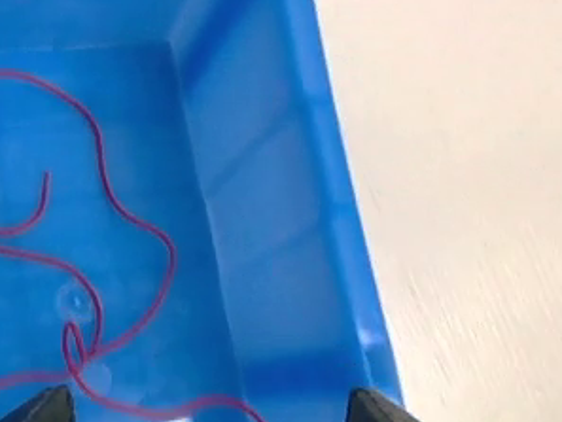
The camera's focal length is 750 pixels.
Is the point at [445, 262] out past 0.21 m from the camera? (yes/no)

yes

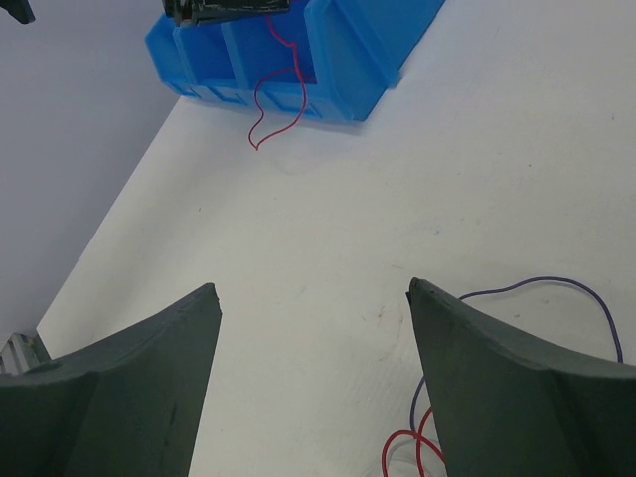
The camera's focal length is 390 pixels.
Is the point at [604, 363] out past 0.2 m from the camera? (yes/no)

no

